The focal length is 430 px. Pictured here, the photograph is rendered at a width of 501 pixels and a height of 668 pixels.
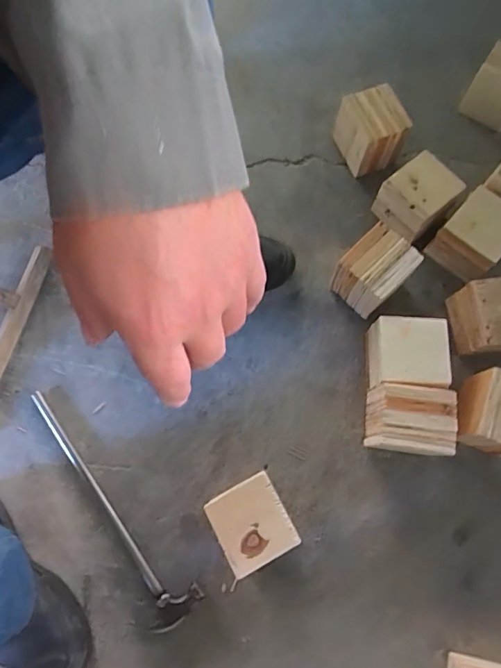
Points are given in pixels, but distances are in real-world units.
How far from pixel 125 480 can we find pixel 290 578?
0.26m

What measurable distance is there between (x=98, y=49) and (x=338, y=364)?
569 mm

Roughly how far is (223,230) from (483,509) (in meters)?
0.61

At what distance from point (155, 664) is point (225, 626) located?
0.324 feet

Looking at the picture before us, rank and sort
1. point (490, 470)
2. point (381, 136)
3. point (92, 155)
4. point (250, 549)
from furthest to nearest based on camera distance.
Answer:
point (381, 136), point (490, 470), point (250, 549), point (92, 155)

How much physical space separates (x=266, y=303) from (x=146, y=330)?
1.650 ft

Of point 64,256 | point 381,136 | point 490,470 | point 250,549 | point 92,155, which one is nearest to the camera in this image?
point 92,155

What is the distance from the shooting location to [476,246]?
2.160ft

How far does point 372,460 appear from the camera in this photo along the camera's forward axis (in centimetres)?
63.3

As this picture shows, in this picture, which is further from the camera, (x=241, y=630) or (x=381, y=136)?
(x=381, y=136)

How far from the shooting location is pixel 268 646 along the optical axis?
56.8cm

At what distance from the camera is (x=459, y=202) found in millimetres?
696

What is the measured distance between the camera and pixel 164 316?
19.7 centimetres

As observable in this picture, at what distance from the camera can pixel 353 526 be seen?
0.61m

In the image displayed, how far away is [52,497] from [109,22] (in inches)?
24.43

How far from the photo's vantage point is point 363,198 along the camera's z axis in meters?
0.79

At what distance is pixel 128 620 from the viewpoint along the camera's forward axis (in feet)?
1.89

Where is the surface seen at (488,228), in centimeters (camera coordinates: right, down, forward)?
(36.4, -16.0, 66.1)

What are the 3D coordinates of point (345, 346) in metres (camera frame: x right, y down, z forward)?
(0.149, 0.019, 0.678)

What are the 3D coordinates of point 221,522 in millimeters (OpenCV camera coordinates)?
(-35, 232, 532)

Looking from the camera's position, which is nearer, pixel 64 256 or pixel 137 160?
pixel 137 160

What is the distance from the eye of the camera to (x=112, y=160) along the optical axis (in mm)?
167

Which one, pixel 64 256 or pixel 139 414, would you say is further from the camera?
pixel 139 414
